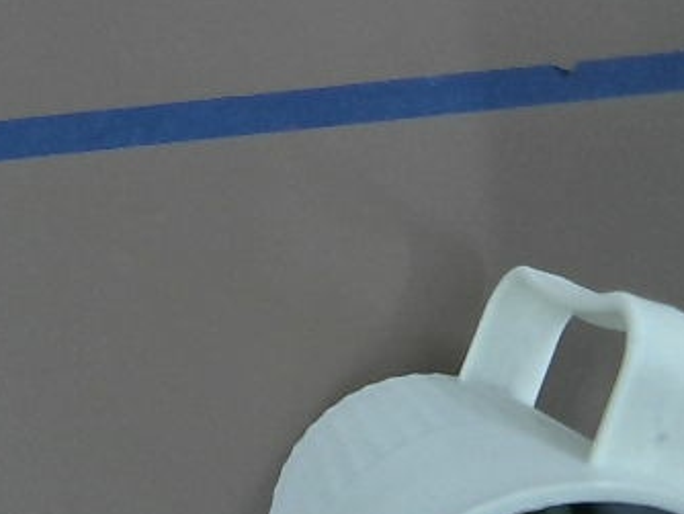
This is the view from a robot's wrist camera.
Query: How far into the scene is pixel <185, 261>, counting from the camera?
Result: The depth is 23.4 cm.
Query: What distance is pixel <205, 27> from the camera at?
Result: The camera is 23.2 cm from pixel <205, 27>.
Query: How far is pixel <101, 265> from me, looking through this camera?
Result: Looks like 23.1 cm.
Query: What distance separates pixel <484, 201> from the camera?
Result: 24.2 cm or so.
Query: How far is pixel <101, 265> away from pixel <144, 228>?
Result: roughly 1.4 cm
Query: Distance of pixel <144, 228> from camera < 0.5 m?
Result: Yep
